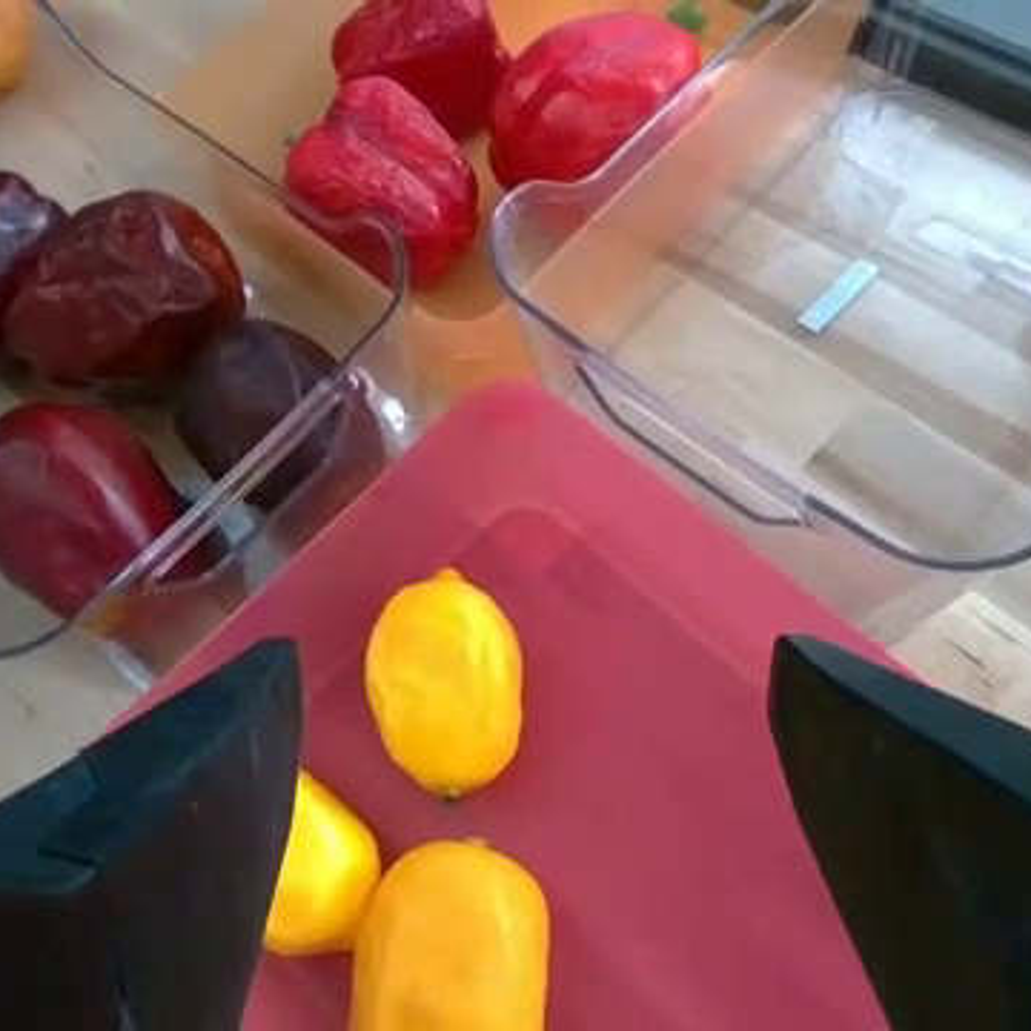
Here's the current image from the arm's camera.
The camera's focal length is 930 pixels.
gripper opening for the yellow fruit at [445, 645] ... 46 millimetres
